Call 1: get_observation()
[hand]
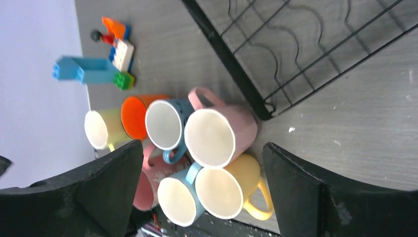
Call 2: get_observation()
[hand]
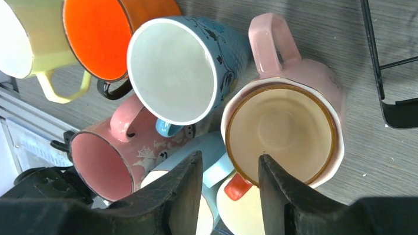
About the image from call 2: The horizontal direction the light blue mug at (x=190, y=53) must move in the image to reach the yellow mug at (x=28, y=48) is left.
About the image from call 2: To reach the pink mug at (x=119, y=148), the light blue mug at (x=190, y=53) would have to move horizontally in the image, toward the left.
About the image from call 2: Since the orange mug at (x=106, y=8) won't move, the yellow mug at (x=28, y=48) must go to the right in the image to meet it.
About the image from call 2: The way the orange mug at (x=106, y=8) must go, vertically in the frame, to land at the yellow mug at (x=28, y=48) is down.
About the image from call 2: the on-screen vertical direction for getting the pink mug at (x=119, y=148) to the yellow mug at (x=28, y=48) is up
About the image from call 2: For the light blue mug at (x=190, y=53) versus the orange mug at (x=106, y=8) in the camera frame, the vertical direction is down.
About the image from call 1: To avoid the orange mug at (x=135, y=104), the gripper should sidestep right.
